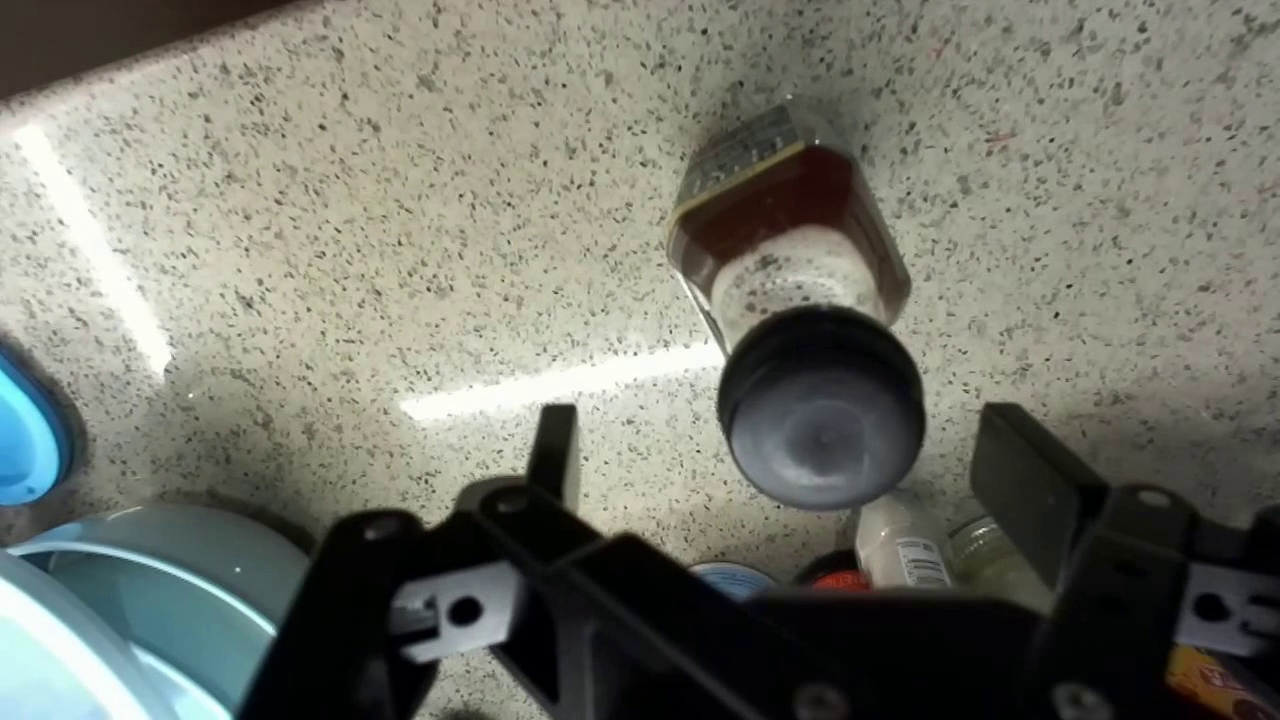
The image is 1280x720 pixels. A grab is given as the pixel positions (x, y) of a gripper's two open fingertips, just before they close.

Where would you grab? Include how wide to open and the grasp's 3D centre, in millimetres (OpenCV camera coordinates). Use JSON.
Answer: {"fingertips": [[678, 397], [954, 334]], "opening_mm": 64, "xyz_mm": [39, 1, 171]}

